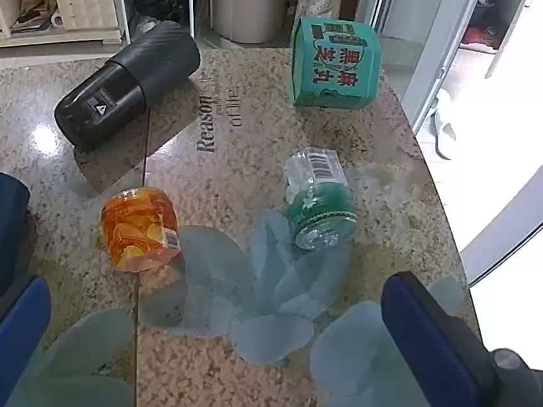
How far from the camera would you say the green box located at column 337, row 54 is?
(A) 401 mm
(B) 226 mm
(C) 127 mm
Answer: A
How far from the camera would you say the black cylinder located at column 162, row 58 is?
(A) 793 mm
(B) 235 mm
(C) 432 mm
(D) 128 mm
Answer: C
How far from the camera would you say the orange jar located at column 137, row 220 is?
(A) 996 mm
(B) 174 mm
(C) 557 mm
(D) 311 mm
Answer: D
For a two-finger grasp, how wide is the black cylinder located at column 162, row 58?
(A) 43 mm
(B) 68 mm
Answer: B
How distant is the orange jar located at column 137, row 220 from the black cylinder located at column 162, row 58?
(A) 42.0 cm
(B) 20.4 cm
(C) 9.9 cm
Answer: B
